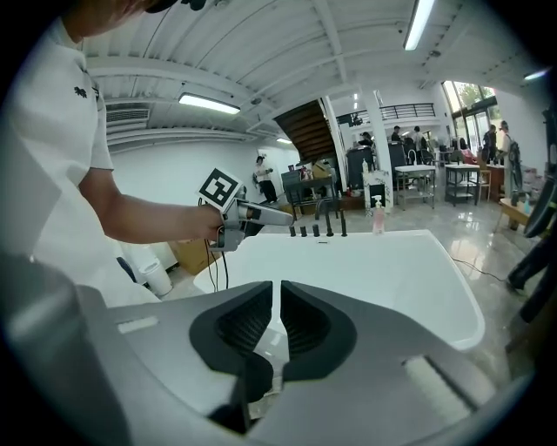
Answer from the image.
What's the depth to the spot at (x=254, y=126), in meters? Close to 3.02m.
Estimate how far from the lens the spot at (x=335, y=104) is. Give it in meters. Somewhere near 5.14m.
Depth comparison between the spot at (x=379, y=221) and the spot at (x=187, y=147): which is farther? It would be the spot at (x=187, y=147).
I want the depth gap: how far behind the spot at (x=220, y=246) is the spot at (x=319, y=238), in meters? 0.69m.
